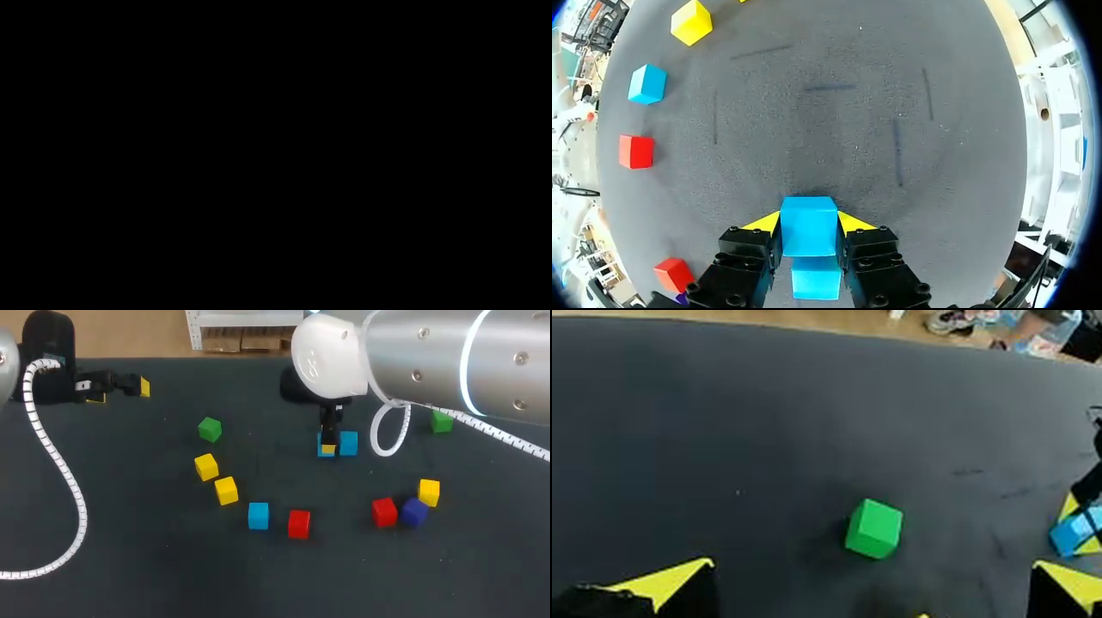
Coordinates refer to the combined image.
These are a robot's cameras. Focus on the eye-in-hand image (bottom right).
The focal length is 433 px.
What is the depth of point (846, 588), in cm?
28.3
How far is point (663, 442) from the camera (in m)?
0.30
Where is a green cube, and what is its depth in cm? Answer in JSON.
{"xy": [875, 526], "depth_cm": 29.4}
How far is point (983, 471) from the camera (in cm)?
41.8
